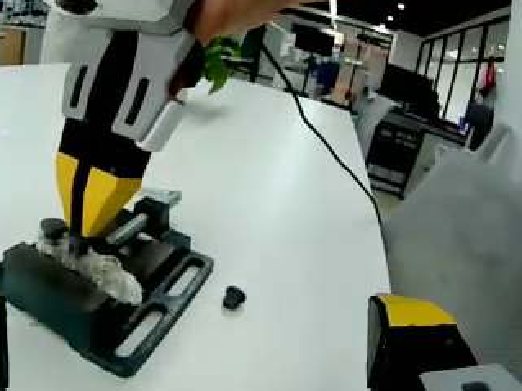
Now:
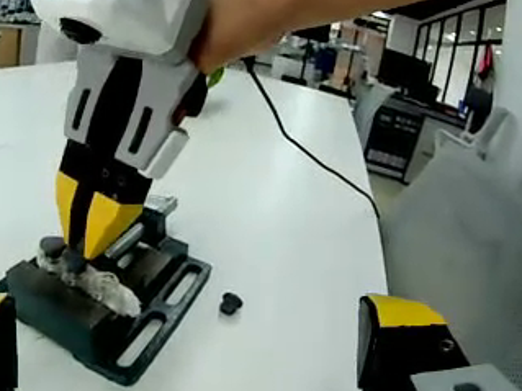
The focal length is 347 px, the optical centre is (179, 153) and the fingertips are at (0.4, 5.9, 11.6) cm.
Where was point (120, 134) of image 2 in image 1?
[117, 107]
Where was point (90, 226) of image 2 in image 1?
[88, 201]
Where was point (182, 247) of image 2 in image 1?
[184, 240]
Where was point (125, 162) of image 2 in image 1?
[122, 135]
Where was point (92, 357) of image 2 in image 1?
[89, 345]
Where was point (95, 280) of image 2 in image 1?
[96, 264]
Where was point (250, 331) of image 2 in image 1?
[253, 326]
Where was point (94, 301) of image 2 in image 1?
[94, 286]
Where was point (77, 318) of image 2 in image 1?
[76, 302]
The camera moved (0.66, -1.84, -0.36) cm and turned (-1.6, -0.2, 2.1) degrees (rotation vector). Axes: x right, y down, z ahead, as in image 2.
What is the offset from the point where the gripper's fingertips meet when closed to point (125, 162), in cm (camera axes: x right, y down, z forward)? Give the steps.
In image 1: (122, 135)
Lens distortion: small
With the camera's turn undone = (122, 135) rotated by (1.6, 0.2, -2.1) degrees = (122, 127)
Shift in y = 127 - 162 = -35 px
Pixels from centre = 127 - 153 = -26 px
Depth = (focal length × move down - pixels from centre × move ahead) / shift = (347 × (-1.84) - (-26) × (-0.36)) / (-35) = (-638.48 - 9.36) / (-35) = -647.84 / (-35) = 18.5 cm
Right of the camera = (x - centre x) × depth / focal length = (125 - 179) × 18.5 / 347 = -2.9 cm
Down from the camera = (y - centre y) × depth / focal length = (162 - 153) × 18.5 / 347 = 0.5 cm
From the fingertips = (right, down, depth) - fingertips = (-2.9, 0.5, 18.5) - (0.4, 5.9, 11.6) = (-3.3, -5.4, 6.9) cm
Between the fingers? no
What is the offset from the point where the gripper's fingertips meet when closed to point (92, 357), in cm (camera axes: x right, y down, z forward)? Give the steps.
In image 1: (89, 345)
Lens distortion: too large to triangulate
Depth ≈ 19.6 cm
Right of the camera ≈ -5.8 cm
Down from the camera ≈ 13.6 cm
From the fingertips = (right, down, depth) - fingertips = (-5.8, 13.6, 19.6) - (0.4, 5.9, 11.6) = (-6.2, 7.7, 8.0) cm
Between the fingers? no
